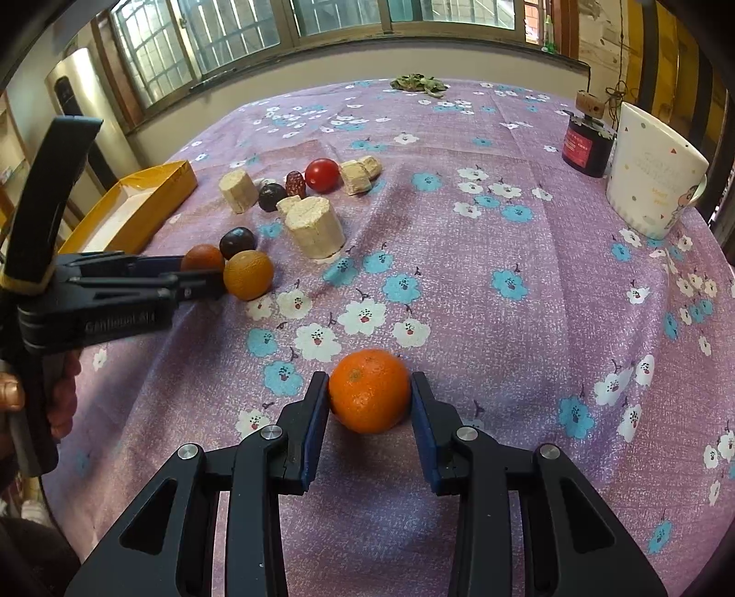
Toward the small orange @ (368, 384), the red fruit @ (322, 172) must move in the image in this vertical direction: down.
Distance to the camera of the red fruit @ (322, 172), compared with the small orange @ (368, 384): farther.
